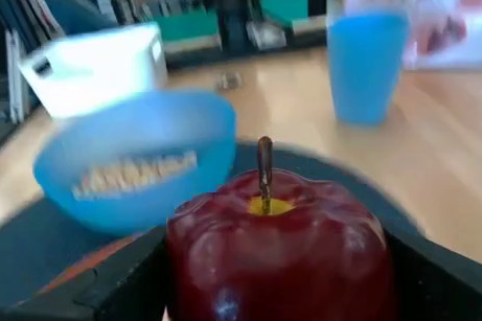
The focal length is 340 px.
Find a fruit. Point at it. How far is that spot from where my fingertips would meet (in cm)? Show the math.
Where the fingertips would meet: pixel (264, 246), depth ≈ 10.9 cm
Fruit: pixel (282, 298), depth ≈ 7.4 cm
Ahead = object depth - fingertip depth = 7.4 - 10.9 = -3.5 cm
Right of the fingertips ≈ 0.1 cm
Down from the fingertips ≈ 0.5 cm
Total distance = sqrt(ahead^2 + right^2 + down^2) = sqrt((-3.5)^2 + 0.1^2 + 0.5^2) = 3.5 cm
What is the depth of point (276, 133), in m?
0.39
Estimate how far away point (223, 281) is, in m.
0.08
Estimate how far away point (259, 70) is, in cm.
56.0
